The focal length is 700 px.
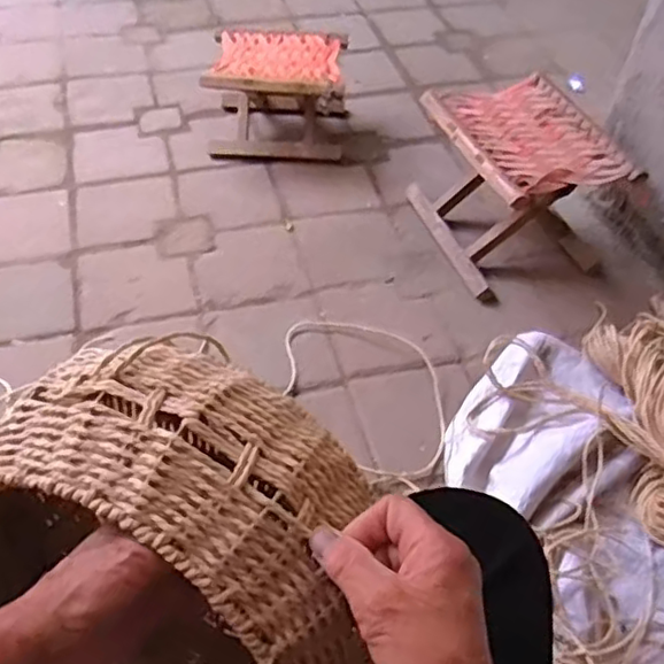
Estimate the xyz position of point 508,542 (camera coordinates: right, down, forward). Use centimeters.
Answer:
(12.0, 14.4, 47.7)

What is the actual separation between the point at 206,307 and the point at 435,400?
42.5cm

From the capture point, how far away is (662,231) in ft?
4.378

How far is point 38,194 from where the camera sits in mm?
1430

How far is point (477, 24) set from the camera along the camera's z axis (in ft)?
6.670

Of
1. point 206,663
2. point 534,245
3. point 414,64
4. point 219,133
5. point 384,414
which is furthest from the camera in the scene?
point 414,64

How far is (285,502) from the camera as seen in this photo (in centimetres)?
37.9

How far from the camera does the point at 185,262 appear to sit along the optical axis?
1.299 metres

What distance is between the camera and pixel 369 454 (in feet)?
3.398

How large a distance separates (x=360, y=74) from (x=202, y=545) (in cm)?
160.6

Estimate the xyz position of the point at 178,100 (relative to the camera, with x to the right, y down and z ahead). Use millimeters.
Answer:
(-365, -550, 1661)

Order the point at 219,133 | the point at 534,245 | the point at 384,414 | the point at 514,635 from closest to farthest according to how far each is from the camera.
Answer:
the point at 514,635 < the point at 384,414 < the point at 534,245 < the point at 219,133

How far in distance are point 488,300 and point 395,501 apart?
0.957 m

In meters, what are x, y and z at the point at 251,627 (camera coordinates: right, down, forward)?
(-0.042, 0.154, 0.360)

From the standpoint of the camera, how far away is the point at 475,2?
2.156 meters

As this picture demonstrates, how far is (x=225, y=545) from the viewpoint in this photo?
35.9 centimetres

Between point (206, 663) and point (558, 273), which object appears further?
point (558, 273)

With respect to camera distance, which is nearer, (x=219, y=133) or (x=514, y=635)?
(x=514, y=635)

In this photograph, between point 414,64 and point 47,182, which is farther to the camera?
point 414,64

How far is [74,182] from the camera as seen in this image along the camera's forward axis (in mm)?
1462

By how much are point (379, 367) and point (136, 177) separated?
70.8 centimetres

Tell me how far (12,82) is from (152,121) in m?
0.394

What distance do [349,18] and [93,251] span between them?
1.135 meters
